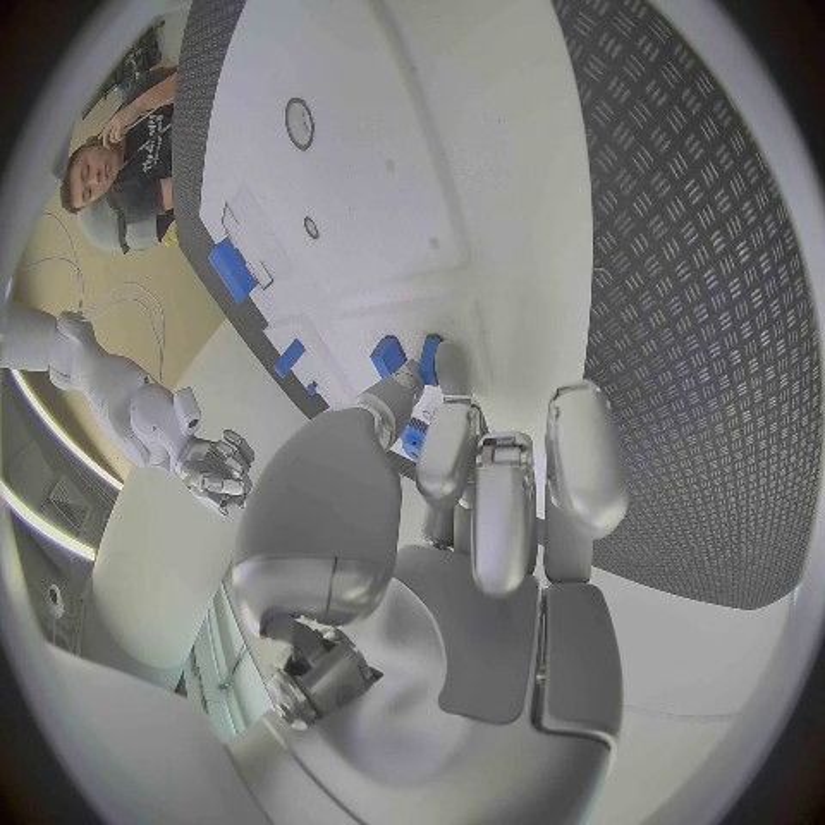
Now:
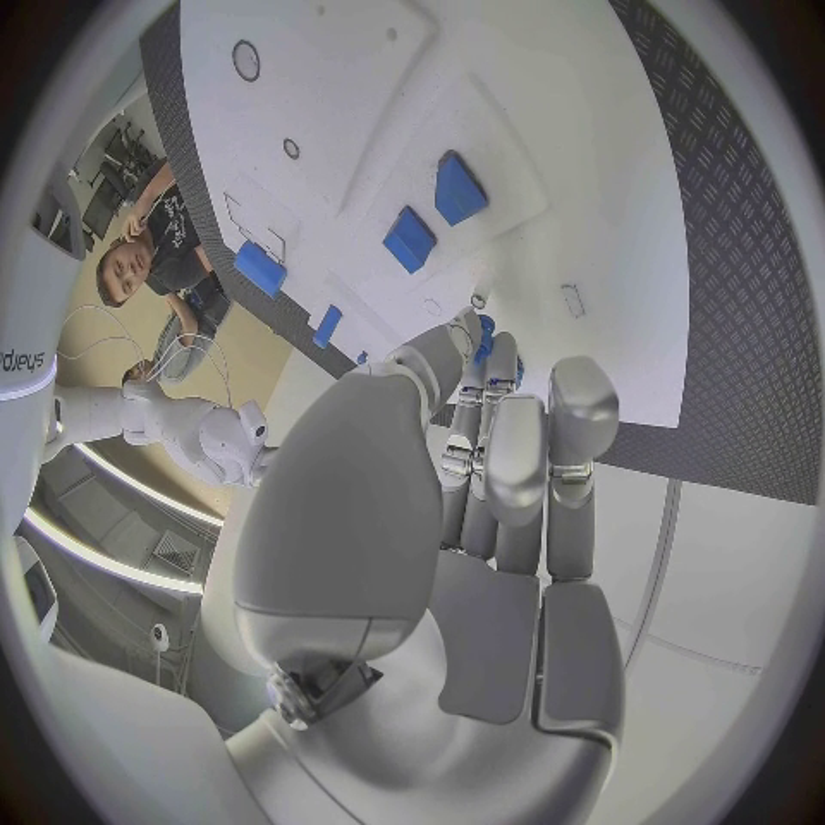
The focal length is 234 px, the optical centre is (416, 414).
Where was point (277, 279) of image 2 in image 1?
[249, 289]
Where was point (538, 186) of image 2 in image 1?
[488, 379]
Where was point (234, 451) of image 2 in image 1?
[164, 437]
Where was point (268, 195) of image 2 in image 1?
[270, 229]
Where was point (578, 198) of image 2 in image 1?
[510, 394]
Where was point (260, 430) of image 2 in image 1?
[193, 422]
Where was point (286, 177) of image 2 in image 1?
[294, 235]
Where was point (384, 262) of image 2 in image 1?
[358, 345]
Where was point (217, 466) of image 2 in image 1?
[143, 447]
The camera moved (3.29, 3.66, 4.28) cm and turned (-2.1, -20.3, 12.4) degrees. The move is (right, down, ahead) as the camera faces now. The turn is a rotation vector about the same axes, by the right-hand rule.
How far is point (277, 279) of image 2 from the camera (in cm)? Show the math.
Same point in image 1: (249, 289)
Lens distortion: too large to triangulate
Depth by eye: about 22.6 cm
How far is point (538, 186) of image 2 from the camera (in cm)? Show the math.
Same point in image 1: (488, 379)
Lens distortion: too large to triangulate
Depth by eye: about 6.7 cm
